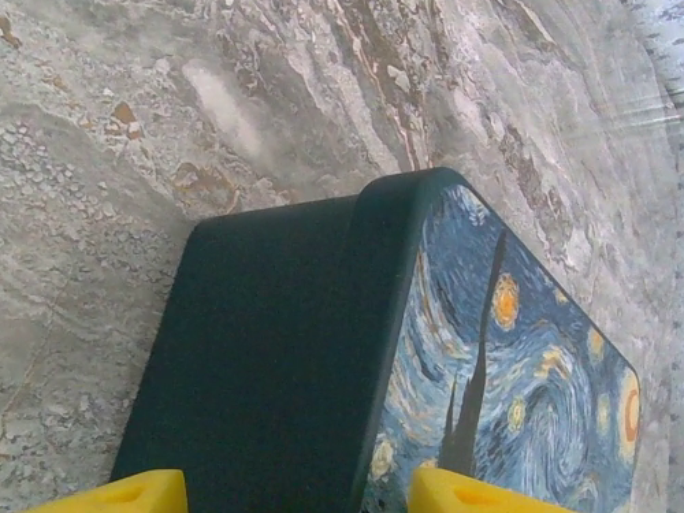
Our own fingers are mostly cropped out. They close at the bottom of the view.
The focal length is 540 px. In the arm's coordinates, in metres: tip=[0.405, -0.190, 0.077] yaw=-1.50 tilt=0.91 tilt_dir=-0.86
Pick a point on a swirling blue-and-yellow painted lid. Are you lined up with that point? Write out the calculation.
Swirling blue-and-yellow painted lid: at (528, 365)
Where the gripper would land if lowered straight down: (296, 499)
Offset right in the image ≈ 0.063 m
Offset up in the image ≈ 0.020 m
Image right, in the arm's axes = (cos(yaw), sin(yaw)) = (cos(-1.50), sin(-1.50)) = (0.071, -0.997)
Image up, in the arm's axes = (-sin(yaw), cos(yaw)) = (0.997, 0.071)
Move = offset right × image right + offset up × image up = 0.063 × (0.071, -0.997) + 0.020 × (0.997, 0.071) = (0.024, -0.061) m
New position = tip + move = (0.405, -0.190) + (0.024, -0.061) = (0.429, -0.251) m
Distance to move = √(0.024² + (-0.061)²) = 0.066 m
Lined up (within 0.02 m)? 0.066 ≥ 0.02, so no
